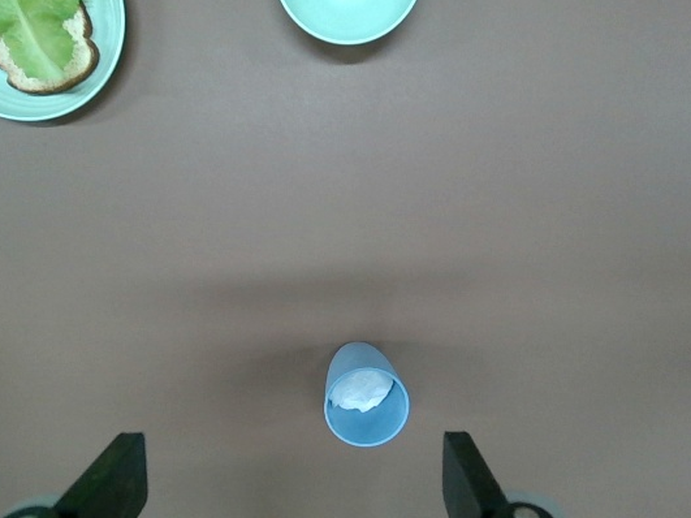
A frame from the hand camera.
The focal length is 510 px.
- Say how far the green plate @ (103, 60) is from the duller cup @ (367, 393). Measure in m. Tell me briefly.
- That's roughly 0.430m.
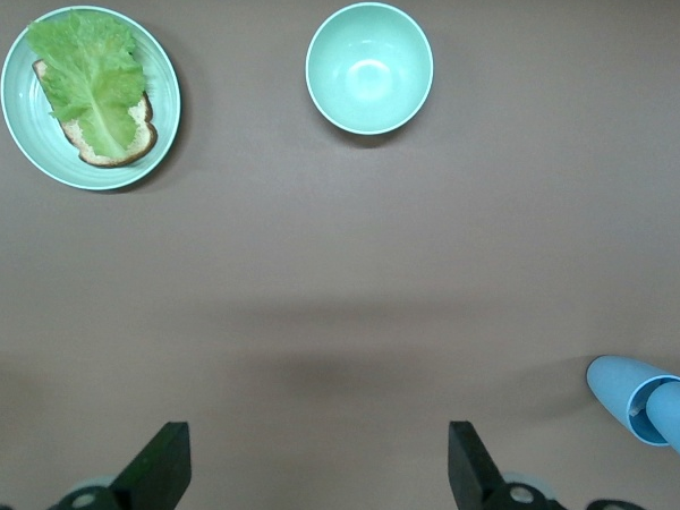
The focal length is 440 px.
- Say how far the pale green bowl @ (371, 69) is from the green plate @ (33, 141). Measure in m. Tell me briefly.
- That's roughly 0.402m.
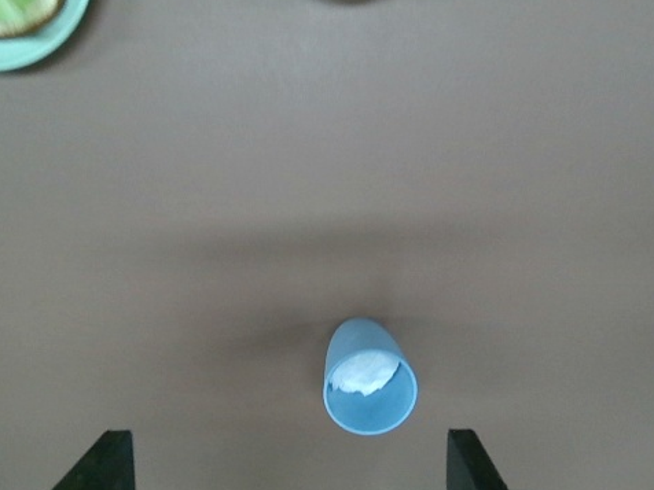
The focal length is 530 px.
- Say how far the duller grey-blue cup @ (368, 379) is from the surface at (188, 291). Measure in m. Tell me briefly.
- That's roughly 0.197m.
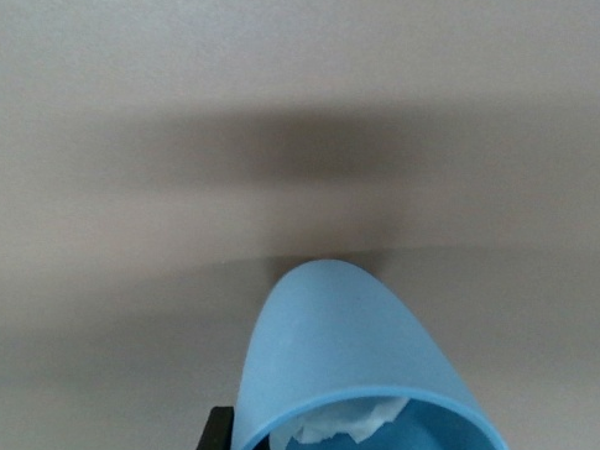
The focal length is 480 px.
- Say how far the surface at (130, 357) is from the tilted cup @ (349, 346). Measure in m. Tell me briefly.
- That's roughly 0.149m.
